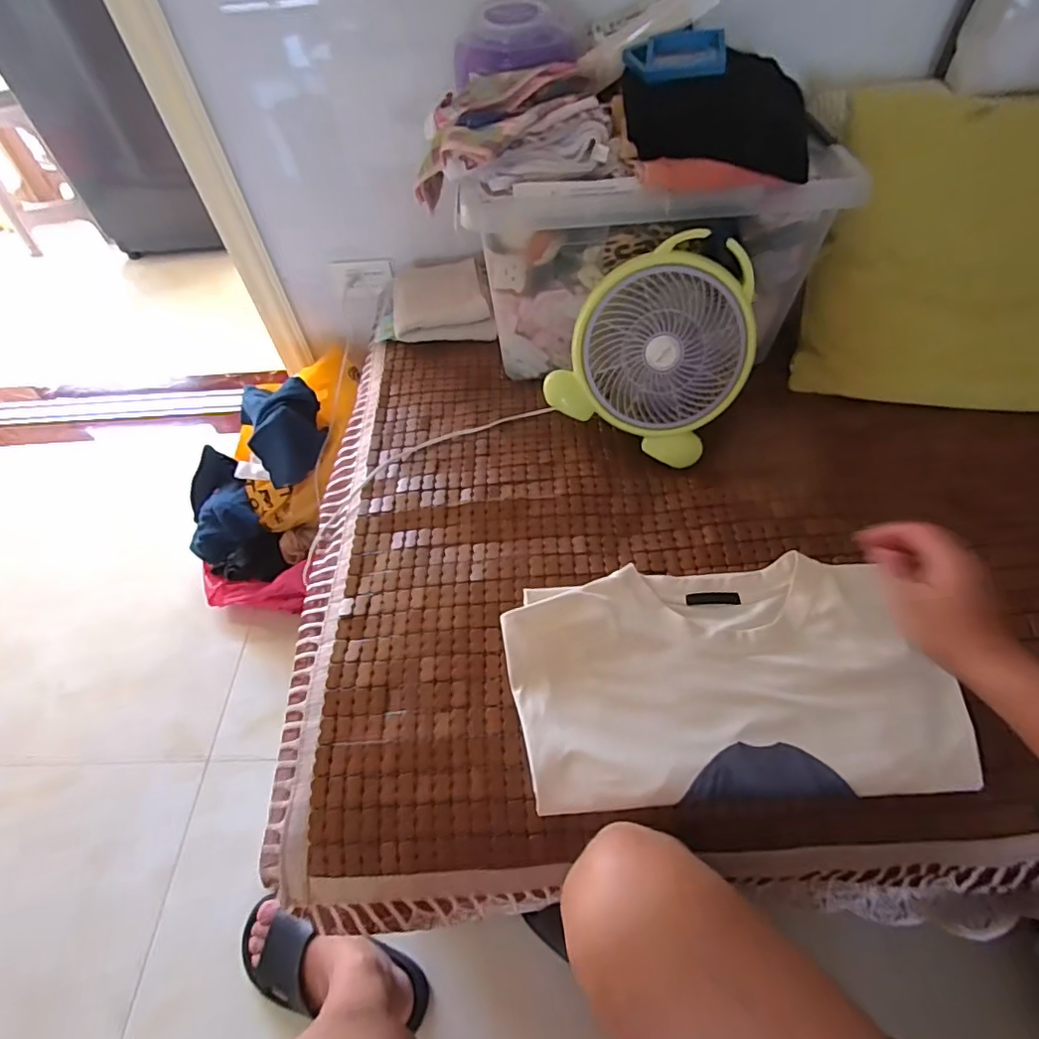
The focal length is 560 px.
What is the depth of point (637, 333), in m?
0.650
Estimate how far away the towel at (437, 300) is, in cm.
98.2
